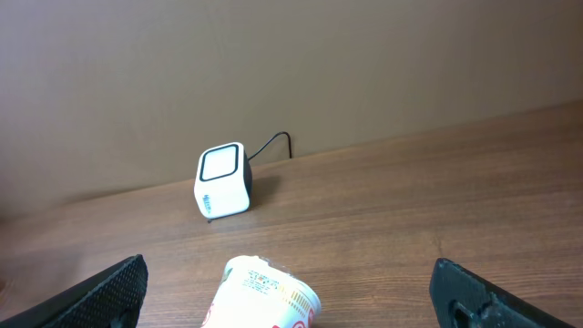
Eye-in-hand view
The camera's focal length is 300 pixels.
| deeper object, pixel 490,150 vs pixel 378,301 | pixel 490,150 |
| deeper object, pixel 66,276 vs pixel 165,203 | pixel 165,203 |
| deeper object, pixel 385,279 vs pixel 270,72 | pixel 270,72 |
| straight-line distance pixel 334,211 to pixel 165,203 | 382 mm |
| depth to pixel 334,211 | 433 mm |
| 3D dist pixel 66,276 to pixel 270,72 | 497 mm |
